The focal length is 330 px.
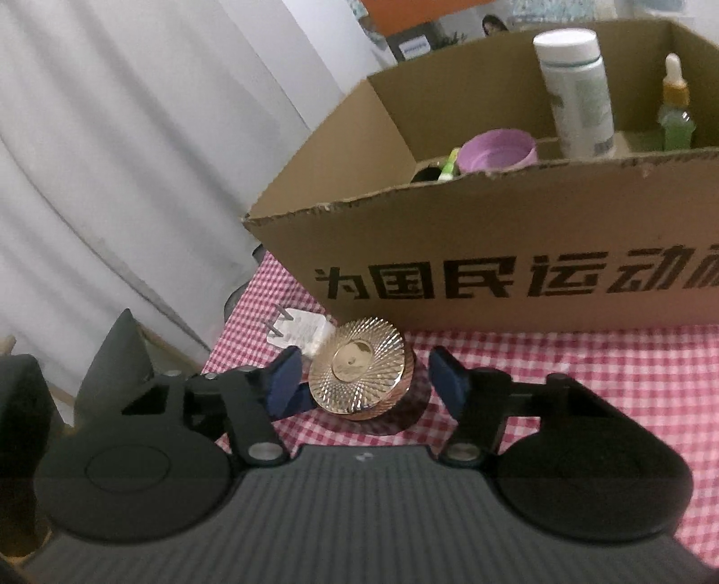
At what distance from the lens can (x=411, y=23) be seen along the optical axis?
808 millimetres

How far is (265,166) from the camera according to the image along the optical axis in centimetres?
137.2

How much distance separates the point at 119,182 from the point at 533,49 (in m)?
1.25

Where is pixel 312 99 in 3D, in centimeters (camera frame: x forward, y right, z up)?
(136.9, -26.8, 87.3)

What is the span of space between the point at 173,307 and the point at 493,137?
4.074 feet

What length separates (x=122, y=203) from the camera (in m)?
0.92

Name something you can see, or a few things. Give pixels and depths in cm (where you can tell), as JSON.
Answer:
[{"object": "dropper bottle", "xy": [676, 108]}, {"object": "purple cup", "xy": [499, 153], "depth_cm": 27.9}, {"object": "checked tabletop", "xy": [584, 360], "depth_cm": 15.6}, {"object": "white bottle", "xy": [578, 95], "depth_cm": 18.9}, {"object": "ribbed gold lid", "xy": [360, 371], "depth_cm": 14.3}, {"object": "open cardboard box", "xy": [494, 216]}]

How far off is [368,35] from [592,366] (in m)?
1.97

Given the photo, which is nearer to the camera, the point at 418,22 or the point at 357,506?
the point at 357,506

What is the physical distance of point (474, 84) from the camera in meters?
0.27

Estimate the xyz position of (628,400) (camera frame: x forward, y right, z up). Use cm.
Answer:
(13.0, 13.7, -6.1)

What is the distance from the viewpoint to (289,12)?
103.1 cm

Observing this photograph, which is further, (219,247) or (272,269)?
(219,247)

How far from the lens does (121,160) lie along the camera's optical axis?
2.911 ft

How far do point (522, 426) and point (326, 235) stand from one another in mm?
136

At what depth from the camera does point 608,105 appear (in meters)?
0.19

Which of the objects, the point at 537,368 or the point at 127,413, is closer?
the point at 127,413

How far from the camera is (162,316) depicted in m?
1.05
